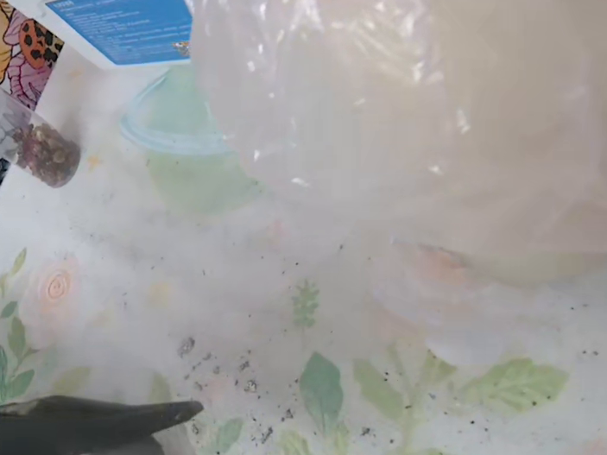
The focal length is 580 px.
[request] For pixel x=252, y=35 and pixel x=94, y=202, whose distance to the camera is larger?
[reply] Pixel x=94, y=202
[request] For pixel x=393, y=453 and pixel x=9, y=211, whose distance to the camera is larger?
[reply] Pixel x=9, y=211
[request] For pixel x=10, y=208 and pixel x=322, y=127, whose distance to the camera is larger?
[reply] Pixel x=10, y=208
[request] Say whether pixel x=311, y=442 is located less than 20 centimeters from the camera that shot this. Answer yes or no.
[reply] No
